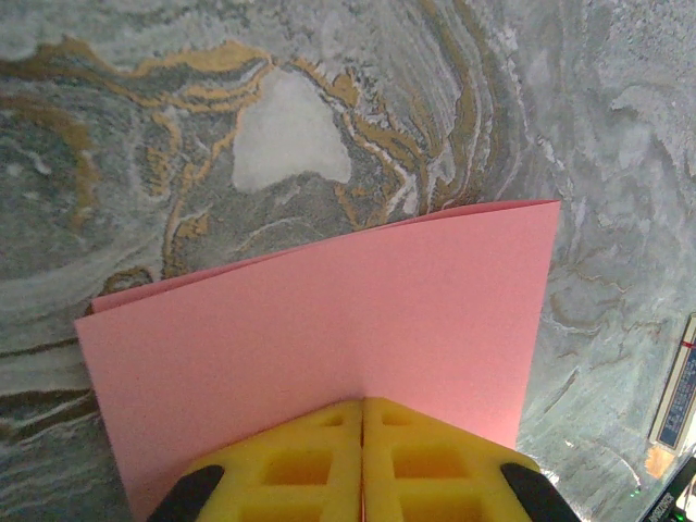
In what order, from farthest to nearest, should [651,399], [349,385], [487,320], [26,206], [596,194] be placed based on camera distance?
[651,399] → [596,194] → [487,320] → [349,385] → [26,206]

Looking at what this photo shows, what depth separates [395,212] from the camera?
84 millimetres

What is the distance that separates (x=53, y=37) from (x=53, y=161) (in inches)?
0.52

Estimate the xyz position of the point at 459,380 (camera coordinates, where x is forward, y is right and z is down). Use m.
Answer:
(0.108, 0.027, 0.030)

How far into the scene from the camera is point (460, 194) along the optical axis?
0.311 feet

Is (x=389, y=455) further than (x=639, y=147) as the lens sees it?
No

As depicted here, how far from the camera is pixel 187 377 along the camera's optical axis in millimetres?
65

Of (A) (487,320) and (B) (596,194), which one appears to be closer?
(A) (487,320)

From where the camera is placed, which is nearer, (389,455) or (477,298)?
(389,455)

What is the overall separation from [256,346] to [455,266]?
48mm

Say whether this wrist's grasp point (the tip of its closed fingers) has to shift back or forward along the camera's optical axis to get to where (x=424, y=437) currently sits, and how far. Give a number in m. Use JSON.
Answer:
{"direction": "back", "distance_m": 0.022}

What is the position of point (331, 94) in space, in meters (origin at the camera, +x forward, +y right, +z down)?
(0.068, -0.004, -0.027)

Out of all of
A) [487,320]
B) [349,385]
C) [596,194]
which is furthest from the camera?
[596,194]

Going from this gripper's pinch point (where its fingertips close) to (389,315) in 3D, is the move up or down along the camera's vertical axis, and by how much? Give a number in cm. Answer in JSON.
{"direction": "up", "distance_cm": 2.4}

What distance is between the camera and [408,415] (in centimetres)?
7.9

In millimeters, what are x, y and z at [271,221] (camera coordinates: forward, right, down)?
(68, -13, -6)

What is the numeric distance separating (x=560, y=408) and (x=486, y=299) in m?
0.092

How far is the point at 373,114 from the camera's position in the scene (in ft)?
0.244

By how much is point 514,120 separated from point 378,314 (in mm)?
57

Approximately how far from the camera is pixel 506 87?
95 millimetres

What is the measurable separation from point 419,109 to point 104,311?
6.3 centimetres

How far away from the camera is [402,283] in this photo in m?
0.087

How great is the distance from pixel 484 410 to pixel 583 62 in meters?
0.098

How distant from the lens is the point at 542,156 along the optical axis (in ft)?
0.364

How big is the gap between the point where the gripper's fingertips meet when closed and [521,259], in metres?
0.057

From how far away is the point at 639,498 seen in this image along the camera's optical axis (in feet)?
1.037

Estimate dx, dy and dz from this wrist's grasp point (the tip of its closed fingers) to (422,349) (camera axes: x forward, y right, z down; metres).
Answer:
(0.003, 0.014, -0.015)
